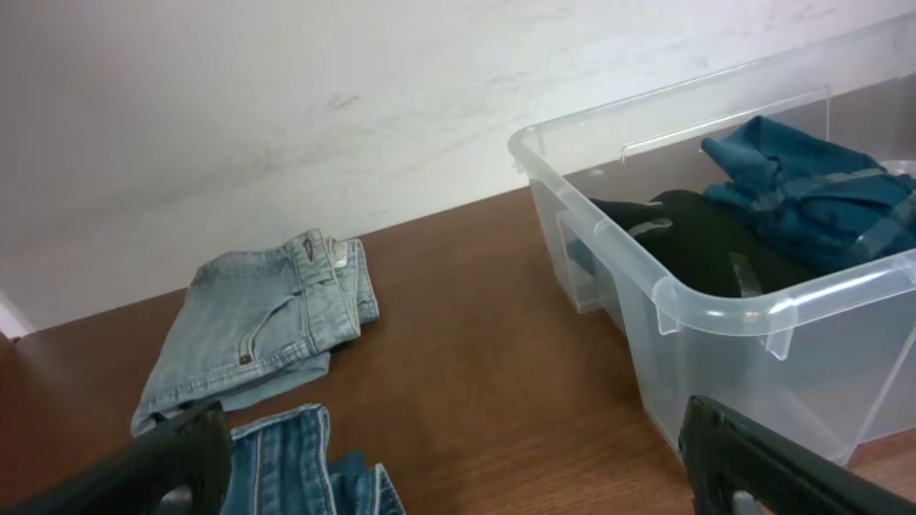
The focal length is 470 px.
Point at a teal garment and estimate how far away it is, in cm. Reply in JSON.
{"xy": [812, 193], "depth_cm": 30.3}
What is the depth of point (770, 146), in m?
0.366
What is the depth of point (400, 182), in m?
0.612
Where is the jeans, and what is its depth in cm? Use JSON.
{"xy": [281, 301], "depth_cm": 47.3}
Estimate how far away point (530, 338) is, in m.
0.375
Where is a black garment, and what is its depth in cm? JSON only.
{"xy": [702, 243], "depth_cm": 29.7}
